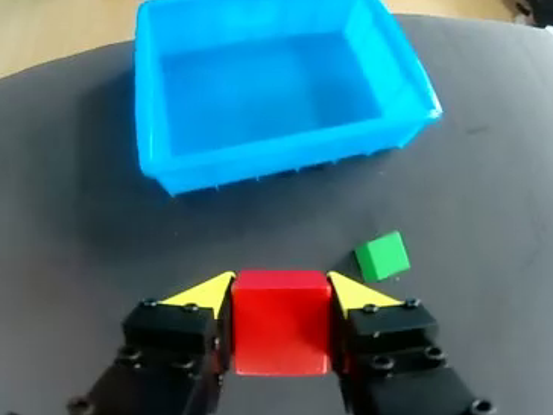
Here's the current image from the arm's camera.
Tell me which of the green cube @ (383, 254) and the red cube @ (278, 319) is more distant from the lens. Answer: The green cube.
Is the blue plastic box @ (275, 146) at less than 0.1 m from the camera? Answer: No.
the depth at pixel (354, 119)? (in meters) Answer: Approx. 0.286 m.
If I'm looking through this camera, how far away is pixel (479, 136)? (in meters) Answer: Approx. 0.302 m.
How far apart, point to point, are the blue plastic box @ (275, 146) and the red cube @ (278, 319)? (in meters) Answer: Approx. 0.125 m.
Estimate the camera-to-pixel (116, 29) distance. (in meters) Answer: Approx. 1.128 m.
